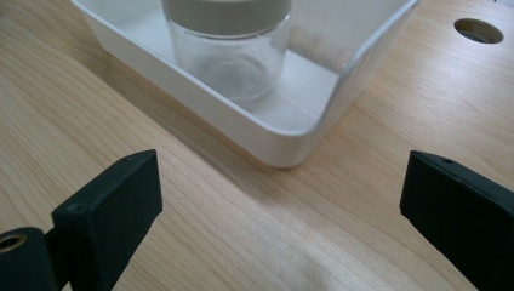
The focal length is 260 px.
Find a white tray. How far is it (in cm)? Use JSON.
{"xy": [344, 29], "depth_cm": 21.7}
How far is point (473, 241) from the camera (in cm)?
6.8
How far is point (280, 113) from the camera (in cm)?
20.7
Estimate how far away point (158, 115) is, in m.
0.203
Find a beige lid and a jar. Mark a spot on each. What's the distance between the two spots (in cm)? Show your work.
Beige lid: pixel (215, 17), depth: about 13.3 cm
Jar: pixel (229, 33), depth: about 14.0 cm
Difference across the image: about 0.9 cm
Depth difference = 14.0 - 13.3 = 0.7 cm
Distance = sqrt(difference across the image^2 + depth difference^2) = sqrt(0.9^2 + 0.7^2) = 1.1 cm
